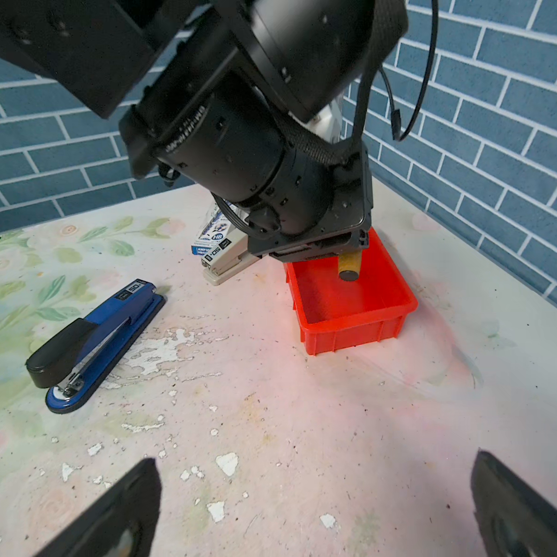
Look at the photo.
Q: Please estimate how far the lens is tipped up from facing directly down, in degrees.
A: 46 deg
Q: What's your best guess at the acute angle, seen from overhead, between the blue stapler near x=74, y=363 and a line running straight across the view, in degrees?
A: 61 deg
